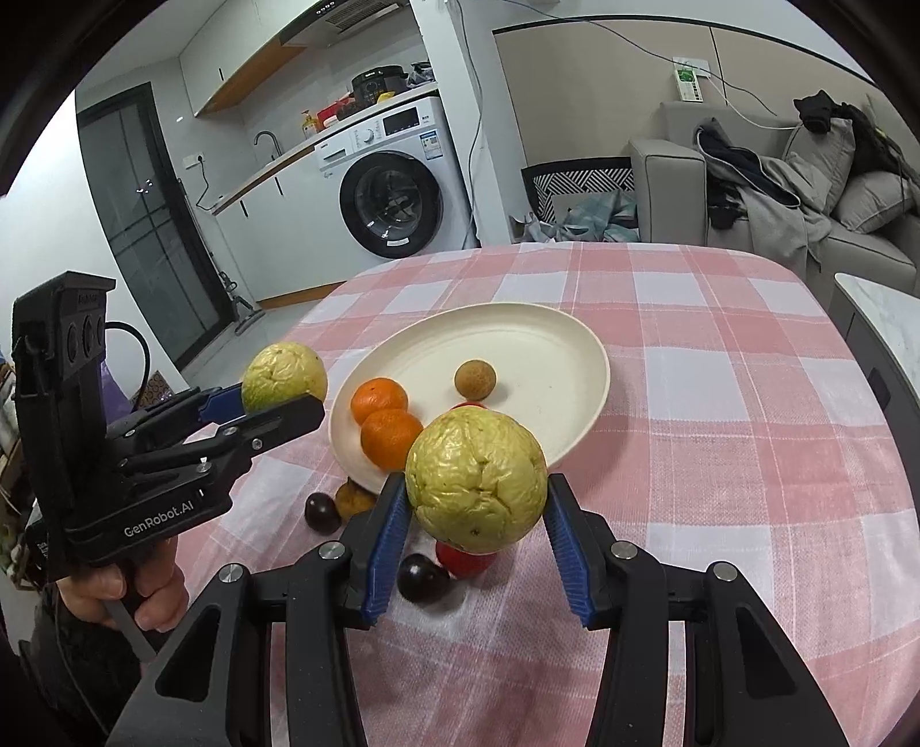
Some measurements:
Someone ordered these by distance from the lens, farthest first: the small brown fruit at 475,378, then the dark plum. Is that wrong or correct?
[A] wrong
[B] correct
B
Moving straight at a fixed speed, which of the dark plum or the small brown fruit at 475,378 would take the camera more seconds to touch?
[A] the small brown fruit
[B] the dark plum
A
